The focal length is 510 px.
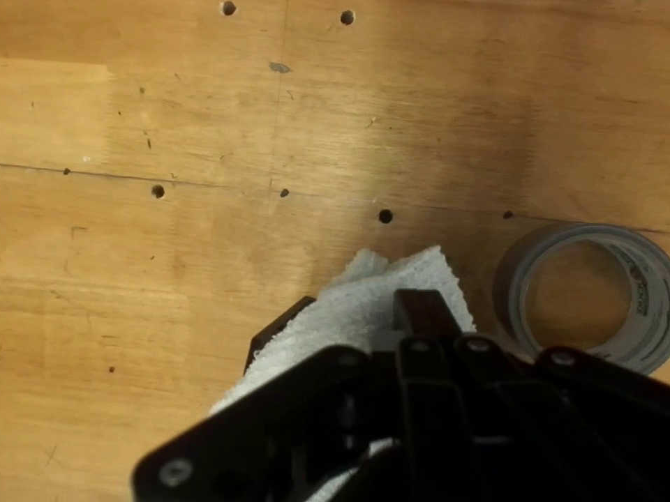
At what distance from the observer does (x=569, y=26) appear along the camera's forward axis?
0.316 m

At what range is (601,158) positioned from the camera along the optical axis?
32.0 cm

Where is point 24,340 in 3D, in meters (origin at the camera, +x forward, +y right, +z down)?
(0.373, -0.229, 0.066)

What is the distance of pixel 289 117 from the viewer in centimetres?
34.0

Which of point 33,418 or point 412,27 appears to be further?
point 33,418

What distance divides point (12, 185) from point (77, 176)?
0.169 ft

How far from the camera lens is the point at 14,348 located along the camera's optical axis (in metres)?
0.375

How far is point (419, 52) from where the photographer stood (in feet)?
1.075

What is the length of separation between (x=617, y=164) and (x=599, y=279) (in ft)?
0.235

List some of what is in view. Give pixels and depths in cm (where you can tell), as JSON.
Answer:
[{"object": "box", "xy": [279, 324]}, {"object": "tape roll", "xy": [664, 300], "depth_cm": 28.6}, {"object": "towel", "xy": [339, 314]}]

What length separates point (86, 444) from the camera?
0.373 meters

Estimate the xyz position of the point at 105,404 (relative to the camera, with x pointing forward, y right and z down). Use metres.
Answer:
(0.369, -0.167, 0.111)

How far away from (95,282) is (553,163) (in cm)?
32.0

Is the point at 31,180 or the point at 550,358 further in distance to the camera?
the point at 31,180

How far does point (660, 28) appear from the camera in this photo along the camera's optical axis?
1.018ft

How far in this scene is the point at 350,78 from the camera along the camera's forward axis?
1.095 ft

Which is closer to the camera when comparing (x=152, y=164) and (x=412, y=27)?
(x=412, y=27)

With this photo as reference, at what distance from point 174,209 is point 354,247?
0.128 meters
